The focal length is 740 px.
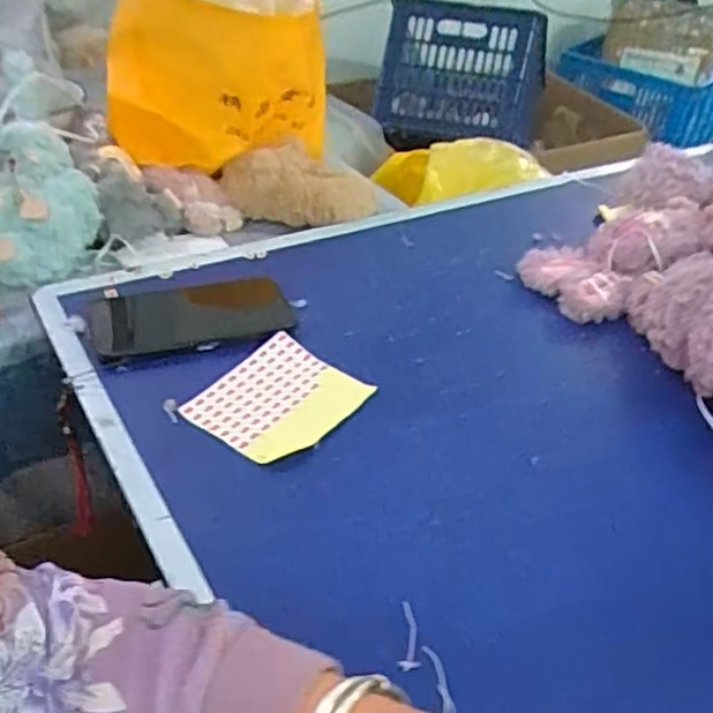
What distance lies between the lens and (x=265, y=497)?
50.2 cm

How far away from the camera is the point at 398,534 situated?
0.485 m

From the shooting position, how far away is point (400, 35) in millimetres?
1621

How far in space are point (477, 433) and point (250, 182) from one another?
36.1 cm

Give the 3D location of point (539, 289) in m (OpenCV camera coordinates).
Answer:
(0.179, -0.066, 0.725)

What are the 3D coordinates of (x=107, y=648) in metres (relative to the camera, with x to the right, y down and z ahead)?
(-0.107, 0.125, 0.318)

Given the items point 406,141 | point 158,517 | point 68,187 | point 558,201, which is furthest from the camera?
point 406,141

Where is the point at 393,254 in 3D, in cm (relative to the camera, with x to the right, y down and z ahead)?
(3.7, -10.2, 74.0)

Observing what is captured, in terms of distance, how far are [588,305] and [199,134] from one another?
41.6 cm

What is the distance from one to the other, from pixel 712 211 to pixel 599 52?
5.607 ft

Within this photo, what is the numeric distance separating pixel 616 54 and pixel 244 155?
175.0 centimetres

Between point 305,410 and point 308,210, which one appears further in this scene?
point 308,210

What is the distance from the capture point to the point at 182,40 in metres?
0.601

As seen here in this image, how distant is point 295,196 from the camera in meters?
0.767

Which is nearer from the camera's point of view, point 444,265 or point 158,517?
point 158,517

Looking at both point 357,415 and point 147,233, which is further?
point 147,233

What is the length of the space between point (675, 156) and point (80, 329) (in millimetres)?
687

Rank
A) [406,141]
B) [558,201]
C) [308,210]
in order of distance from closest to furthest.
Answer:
[308,210]
[558,201]
[406,141]

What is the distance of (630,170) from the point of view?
91.0cm

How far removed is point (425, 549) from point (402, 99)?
4.236 ft

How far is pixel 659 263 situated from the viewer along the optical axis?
2.348 ft

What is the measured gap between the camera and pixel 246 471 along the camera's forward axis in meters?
0.519

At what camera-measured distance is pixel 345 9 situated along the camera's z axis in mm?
1633
